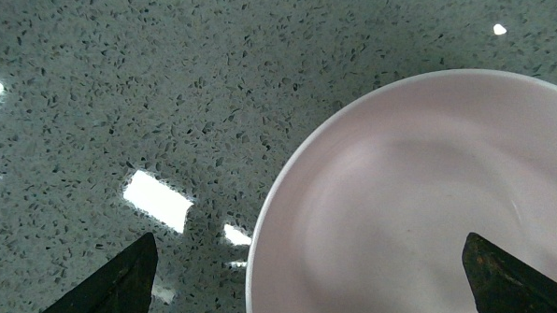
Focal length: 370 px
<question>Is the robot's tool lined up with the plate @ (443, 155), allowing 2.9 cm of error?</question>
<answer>no</answer>
